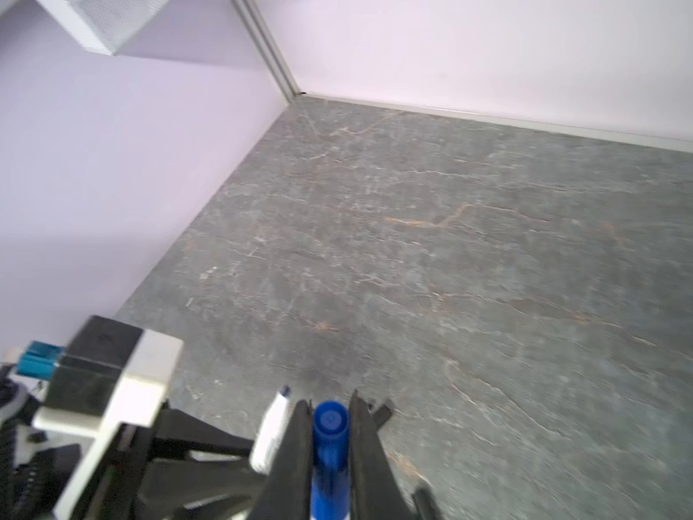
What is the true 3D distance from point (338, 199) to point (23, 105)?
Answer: 493mm.
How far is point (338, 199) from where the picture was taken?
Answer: 477mm.
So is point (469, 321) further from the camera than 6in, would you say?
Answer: Yes.
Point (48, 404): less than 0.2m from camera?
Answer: Yes.
